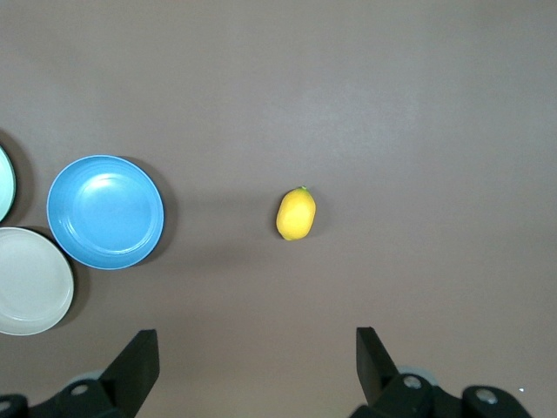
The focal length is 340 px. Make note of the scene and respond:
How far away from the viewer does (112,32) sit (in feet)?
1.833

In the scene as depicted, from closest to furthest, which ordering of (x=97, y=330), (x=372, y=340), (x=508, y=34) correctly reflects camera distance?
(x=372, y=340), (x=508, y=34), (x=97, y=330)

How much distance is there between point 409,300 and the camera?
62.6 centimetres

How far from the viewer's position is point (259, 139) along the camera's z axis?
58.4 centimetres

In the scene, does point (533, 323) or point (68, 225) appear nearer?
point (68, 225)

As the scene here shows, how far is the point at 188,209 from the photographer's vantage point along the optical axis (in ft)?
1.974

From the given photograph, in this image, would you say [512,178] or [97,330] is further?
[97,330]

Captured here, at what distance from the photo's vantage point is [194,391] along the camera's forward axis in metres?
0.652

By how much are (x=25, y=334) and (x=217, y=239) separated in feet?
1.264

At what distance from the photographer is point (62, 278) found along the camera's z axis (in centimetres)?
59.9

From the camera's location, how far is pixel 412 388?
0.330 feet

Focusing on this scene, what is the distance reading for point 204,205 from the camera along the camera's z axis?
1.971ft

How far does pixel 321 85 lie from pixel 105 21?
376 millimetres

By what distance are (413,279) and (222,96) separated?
475 millimetres

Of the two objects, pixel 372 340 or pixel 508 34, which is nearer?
pixel 372 340

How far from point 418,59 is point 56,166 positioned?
654 mm

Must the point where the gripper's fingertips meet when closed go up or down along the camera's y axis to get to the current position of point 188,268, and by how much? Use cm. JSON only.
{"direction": "down", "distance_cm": 4.7}

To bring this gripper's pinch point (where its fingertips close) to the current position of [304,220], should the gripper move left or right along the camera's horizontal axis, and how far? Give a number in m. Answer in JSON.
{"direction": "right", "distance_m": 0.049}

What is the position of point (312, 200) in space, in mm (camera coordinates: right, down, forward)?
(51, -16, 555)

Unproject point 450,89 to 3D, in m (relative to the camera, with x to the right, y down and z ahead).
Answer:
(0.290, -0.207, 0.571)

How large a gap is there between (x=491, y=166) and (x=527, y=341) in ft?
1.137

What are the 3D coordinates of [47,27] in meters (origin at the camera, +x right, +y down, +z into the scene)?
(-0.390, -0.306, 0.558)

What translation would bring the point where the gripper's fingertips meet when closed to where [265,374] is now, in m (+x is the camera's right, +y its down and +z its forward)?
(-0.018, 0.258, 0.483)

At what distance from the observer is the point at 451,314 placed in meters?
0.630

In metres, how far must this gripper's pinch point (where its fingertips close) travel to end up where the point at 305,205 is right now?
0.391

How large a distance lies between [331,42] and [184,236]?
0.420 m

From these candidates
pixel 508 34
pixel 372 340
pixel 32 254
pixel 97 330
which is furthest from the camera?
pixel 97 330
